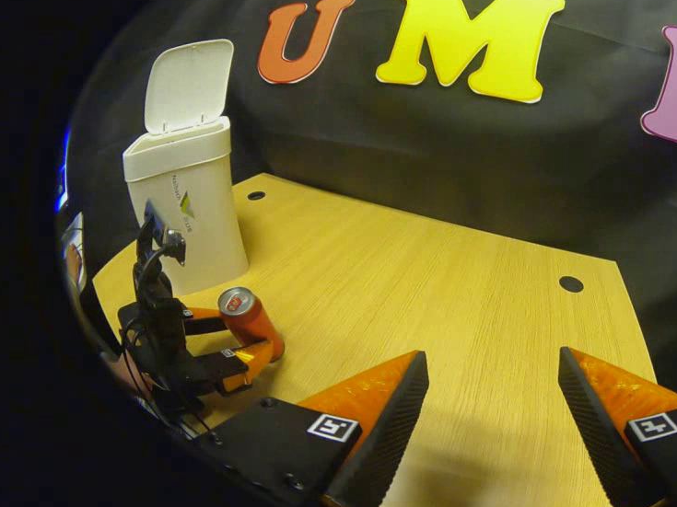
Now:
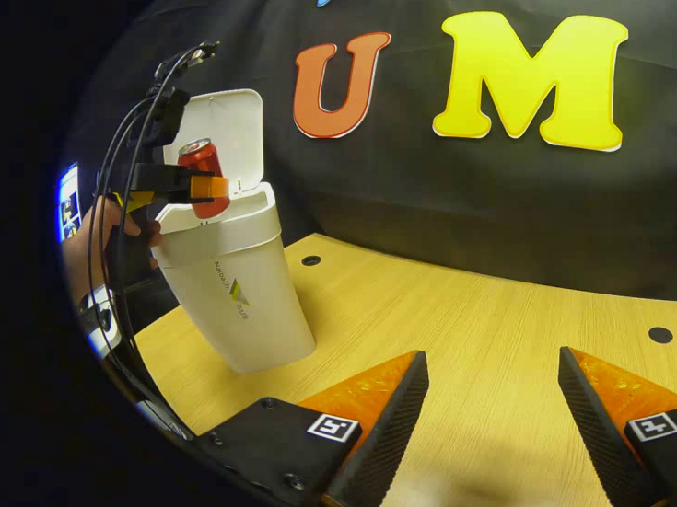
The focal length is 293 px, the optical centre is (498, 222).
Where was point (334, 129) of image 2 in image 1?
[291, 75]
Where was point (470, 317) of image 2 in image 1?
[388, 249]
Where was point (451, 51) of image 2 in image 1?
[403, 12]
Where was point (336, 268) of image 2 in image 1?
[277, 202]
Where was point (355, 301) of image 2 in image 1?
[289, 231]
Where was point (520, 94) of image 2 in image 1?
[455, 49]
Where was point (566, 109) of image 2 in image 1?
[494, 64]
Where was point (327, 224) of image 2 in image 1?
[274, 163]
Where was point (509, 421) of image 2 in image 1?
[408, 341]
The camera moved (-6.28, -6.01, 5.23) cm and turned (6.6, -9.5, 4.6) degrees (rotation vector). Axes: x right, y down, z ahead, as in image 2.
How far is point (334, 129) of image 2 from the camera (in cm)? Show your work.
Match in image 1: (291, 75)
Lens distortion: too large to triangulate
Estimated depth ≈ 55.8 cm
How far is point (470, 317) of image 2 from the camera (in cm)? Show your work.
Match in image 1: (388, 249)
Lens distortion: too large to triangulate
Estimated depth ≈ 50.7 cm
